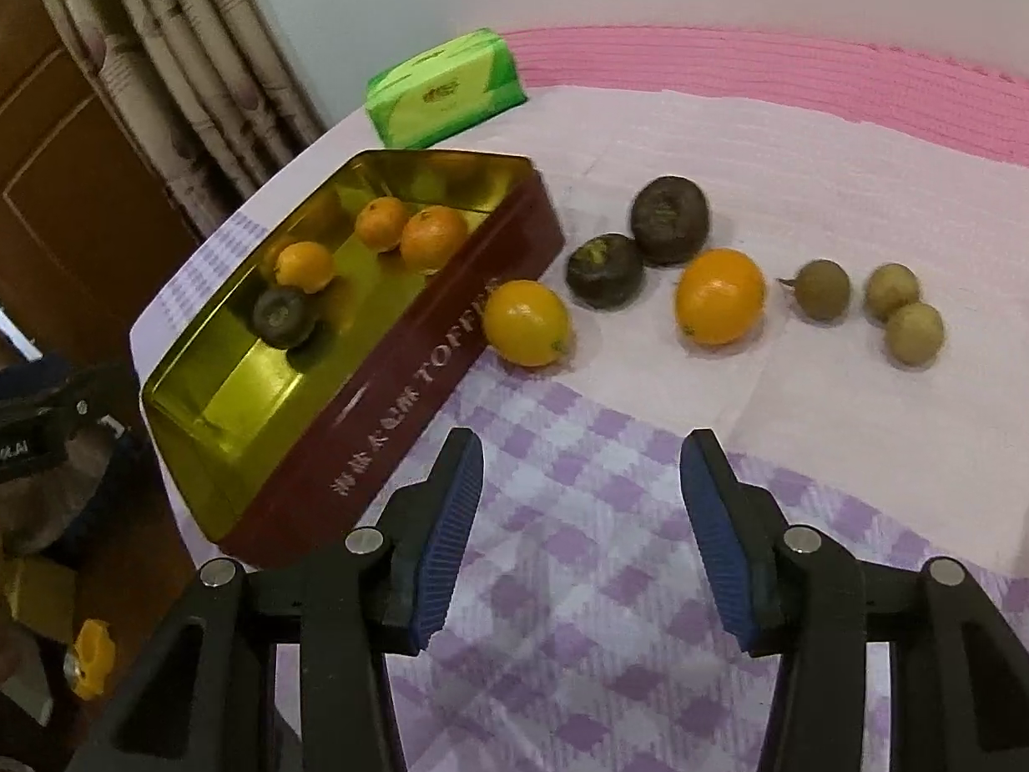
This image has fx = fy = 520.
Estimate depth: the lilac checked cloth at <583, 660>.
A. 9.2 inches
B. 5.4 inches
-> B
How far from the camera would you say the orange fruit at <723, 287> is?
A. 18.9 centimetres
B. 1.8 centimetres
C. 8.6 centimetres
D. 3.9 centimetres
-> A
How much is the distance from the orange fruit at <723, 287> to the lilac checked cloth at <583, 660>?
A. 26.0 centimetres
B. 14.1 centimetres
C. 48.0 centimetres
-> B
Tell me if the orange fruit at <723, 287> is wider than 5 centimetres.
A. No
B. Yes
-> A
